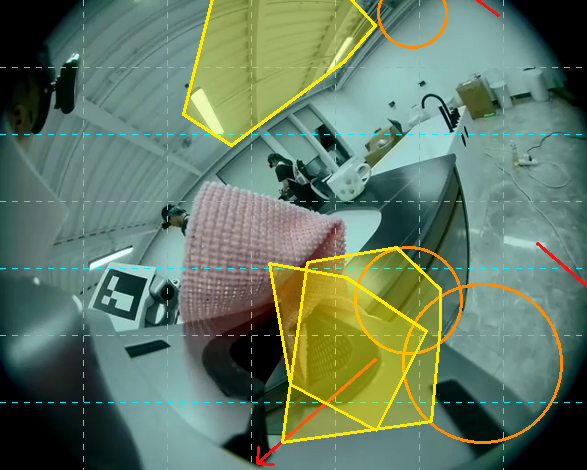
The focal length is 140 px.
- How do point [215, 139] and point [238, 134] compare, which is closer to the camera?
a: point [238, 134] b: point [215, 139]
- b
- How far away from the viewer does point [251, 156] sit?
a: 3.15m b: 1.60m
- a
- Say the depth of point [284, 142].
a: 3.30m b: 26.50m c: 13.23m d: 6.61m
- a
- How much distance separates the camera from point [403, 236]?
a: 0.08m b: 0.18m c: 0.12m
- b
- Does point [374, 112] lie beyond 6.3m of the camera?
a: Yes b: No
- b
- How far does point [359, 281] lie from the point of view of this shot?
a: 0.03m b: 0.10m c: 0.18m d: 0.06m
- c
